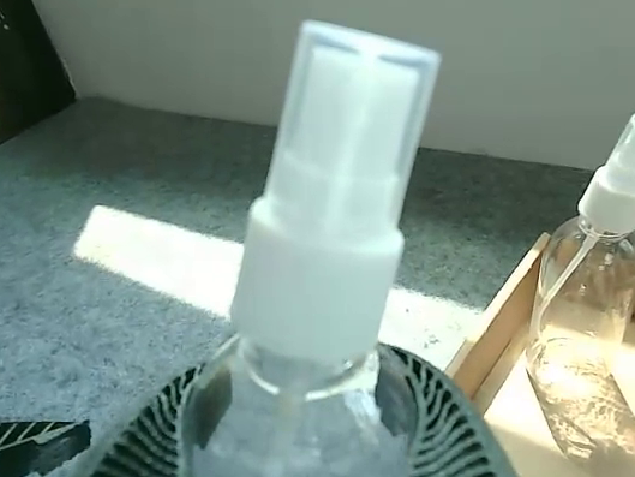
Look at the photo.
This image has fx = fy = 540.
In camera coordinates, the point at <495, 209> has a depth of 39.6 centimetres.
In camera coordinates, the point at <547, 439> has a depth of 25.5 centimetres.
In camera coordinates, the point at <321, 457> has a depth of 10.3 centimetres.
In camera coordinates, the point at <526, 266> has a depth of 29.1 centimetres.
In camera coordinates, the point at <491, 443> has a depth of 9.0 centimetres.
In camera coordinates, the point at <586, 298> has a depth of 23.6 centimetres.
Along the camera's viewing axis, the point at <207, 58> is 55.1 centimetres out.
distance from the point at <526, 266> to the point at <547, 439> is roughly 8.9 centimetres
